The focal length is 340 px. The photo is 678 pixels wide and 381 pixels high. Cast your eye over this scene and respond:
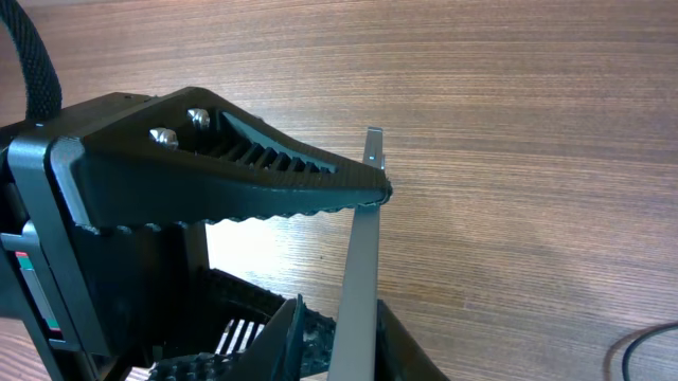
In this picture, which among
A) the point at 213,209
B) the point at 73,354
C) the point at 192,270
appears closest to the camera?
the point at 213,209

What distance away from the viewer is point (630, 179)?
1.054ft

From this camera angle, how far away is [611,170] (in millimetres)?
327

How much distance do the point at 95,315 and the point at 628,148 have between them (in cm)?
42.8

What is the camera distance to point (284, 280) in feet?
1.20

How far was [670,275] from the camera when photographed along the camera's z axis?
0.29 metres

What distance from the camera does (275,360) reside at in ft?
0.21

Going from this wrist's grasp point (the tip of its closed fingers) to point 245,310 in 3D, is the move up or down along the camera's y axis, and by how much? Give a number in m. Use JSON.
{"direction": "down", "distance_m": 0.020}

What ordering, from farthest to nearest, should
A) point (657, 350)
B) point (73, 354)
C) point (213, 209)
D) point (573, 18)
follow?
point (573, 18), point (657, 350), point (73, 354), point (213, 209)

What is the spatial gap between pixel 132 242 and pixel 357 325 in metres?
0.08

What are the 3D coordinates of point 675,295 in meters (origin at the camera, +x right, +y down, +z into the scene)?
(0.288, 0.090, 0.290)

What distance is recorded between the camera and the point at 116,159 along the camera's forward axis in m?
0.08

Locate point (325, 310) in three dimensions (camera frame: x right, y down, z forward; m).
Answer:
(-0.010, 0.123, 0.348)

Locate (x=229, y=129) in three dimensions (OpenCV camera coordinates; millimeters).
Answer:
(-37, -21, 120)

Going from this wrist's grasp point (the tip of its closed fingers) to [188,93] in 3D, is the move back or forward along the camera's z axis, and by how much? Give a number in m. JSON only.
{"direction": "forward", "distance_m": 0.024}

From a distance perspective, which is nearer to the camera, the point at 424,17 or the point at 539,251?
the point at 539,251

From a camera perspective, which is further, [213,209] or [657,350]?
[657,350]

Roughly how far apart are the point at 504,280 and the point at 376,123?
210mm

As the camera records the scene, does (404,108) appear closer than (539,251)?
No

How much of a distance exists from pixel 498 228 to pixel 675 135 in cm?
18.6

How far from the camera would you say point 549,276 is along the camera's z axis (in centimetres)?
31.4

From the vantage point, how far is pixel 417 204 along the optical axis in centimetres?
35.8

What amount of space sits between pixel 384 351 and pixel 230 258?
343 millimetres

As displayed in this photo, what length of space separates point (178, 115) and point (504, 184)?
0.33 meters

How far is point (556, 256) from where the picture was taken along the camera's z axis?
0.32m

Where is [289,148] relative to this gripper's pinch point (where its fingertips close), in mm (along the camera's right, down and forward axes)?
(-15, -48, 18)

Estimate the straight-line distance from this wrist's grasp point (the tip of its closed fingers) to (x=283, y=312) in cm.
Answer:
1.9
